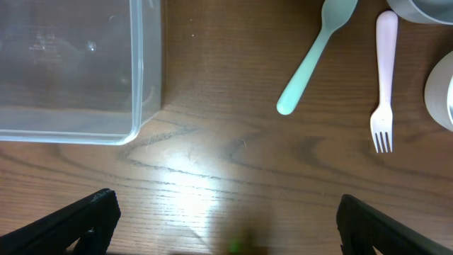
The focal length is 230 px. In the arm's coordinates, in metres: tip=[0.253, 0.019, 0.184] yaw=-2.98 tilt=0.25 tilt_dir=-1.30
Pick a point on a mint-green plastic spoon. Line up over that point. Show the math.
Mint-green plastic spoon: pixel (338, 13)
Going straight down, the gripper lands at: (229, 127)
Offset right in the image ≈ 0.117 m
Offset up in the image ≈ 0.130 m
Image right, in the arm's axes = (cos(yaw), sin(yaw)) = (cos(-2.98), sin(-2.98)) = (-0.987, -0.161)
Image up, in the arm's axes = (-sin(yaw), cos(yaw)) = (0.161, -0.987)
Move = offset right · image right + offset up · image up = 0.117 · (-0.987, -0.161) + 0.130 · (0.161, -0.987) = (-0.095, -0.147) m
Target = tip + move = (0.253, 0.019) + (-0.095, -0.147) = (0.158, -0.128) m
Distance to move = √((-0.095)² + (-0.147)²) = 0.175 m
Lined up before the move (within 0.02 m)? 0.175 ≥ 0.02, so no
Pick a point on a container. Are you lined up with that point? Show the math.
Container: pixel (81, 45)
Going straight down, the gripper lands at: (229, 127)
Offset right in the image ≈ -0.183 m
Offset up in the image ≈ 0.098 m
Image right, in the arm's axes = (cos(yaw), sin(yaw)) = (cos(-2.98), sin(-2.98)) = (-0.987, -0.161)
Image up, in the arm's axes = (-sin(yaw), cos(yaw)) = (0.161, -0.987)
Move = offset right · image right + offset up · image up = -0.183 · (-0.987, -0.161) + 0.098 · (0.161, -0.987) = (0.196, -0.067) m
Target = tip + move = (0.253, 0.019) + (0.196, -0.067) = (0.449, -0.048) m
Distance to move = √(0.196² + (-0.067)²) = 0.207 m
Lined up (within 0.02 m)? 0.207 ≥ 0.02, so no
